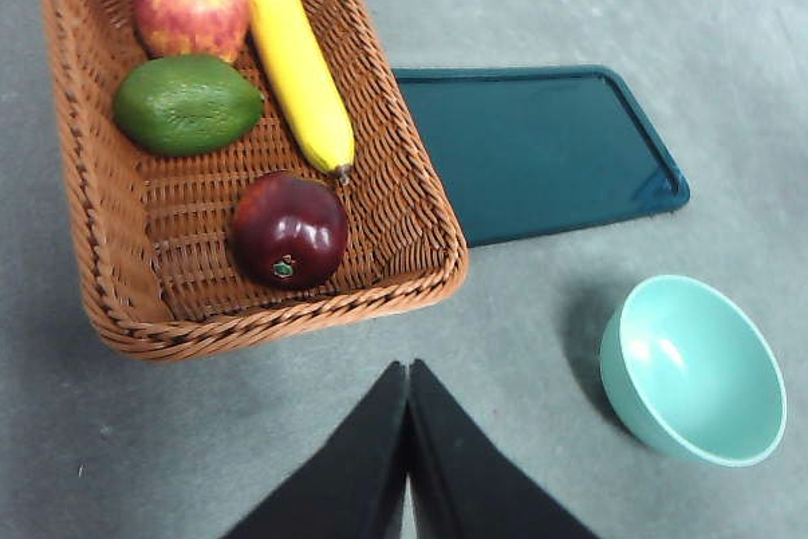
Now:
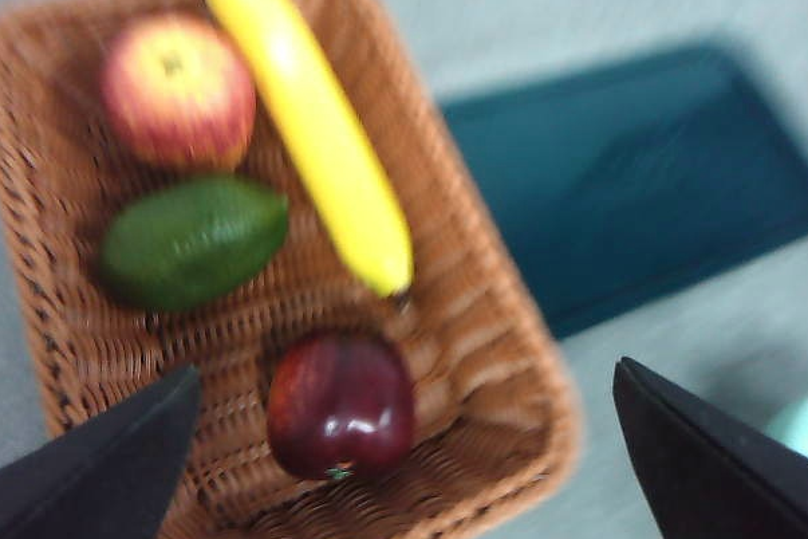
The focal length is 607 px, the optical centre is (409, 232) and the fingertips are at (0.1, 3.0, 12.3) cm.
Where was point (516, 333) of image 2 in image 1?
[427, 198]
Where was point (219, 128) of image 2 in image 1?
[220, 25]
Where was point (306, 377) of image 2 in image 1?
[269, 186]
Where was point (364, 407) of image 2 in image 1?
[310, 217]
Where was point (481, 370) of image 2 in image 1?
[401, 236]
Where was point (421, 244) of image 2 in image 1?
[362, 148]
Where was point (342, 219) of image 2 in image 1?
[303, 111]
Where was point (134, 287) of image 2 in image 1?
[139, 118]
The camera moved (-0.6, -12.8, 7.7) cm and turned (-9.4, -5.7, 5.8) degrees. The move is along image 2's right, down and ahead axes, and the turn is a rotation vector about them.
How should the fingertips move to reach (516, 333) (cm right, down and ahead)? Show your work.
Match in image 1: (427, 198)
Lens distortion: small
Corrected for the turn = (427, 198) rotated by (9.4, 5.7, -5.8) degrees = (480, 91)
Parallax in y = 91 - 333 = -242 px
Pixels from centre = 91 - 232 = -141 px
Depth = (focal length · move down - pixels from centre · move ahead) / parallax = (607 · (-12.8) - (-141) · 7.7) / (-242) = (-7769.6 - (-1085.7)) / (-242) = -6683.9 / (-242) = 27.6 cm
Right of the camera = (x - centre x) · depth / focal length = (516 - 409) · 27.6 / 607 = 4.9 cm
Down from the camera = (y - centre y) · depth / focal length = (333 - 232) · 27.6 / 607 = 4.6 cm
Offset = (right, down, depth) - fingertips = (4.9, 4.6, 27.6) - (0.1, 3.0, 12.3) = (4.8, 1.6, 15.3) cm
Would the fingertips close on that exact spot? no
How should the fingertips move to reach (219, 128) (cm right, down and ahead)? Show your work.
Match in image 1: (220, 25)
Lens distortion: small
Corrected for the turn = (220, 25) rotated by (9.4, 5.7, -5.8) degrees = (248, -67)
Parallax in y = -67 - 128 = -195 px
Pixels from centre = -67 - 232 = -299 px
Depth = (focal length · move down - pixels from centre · move ahead) / parallax = (607 · (-12.8) - (-299) · 7.7) / (-195) = (-7769.6 - (-2302.3)) / (-195) = -5467.3 / (-195) = 28.0 cm
Right of the camera = (x - centre x) · depth / focal length = (219 - 409) · 28.0 / 607 = -8.8 cm
Down from the camera = (y - centre y) · depth / focal length = (128 - 232) · 28.0 / 607 = -4.8 cm
Offset = (right, down, depth) - fingertips = (-8.8, -4.8, 28.0) - (0.1, 3.0, 12.3) = (-8.9, -7.8, 15.7) cm
Would the fingertips close on that exact spot? no
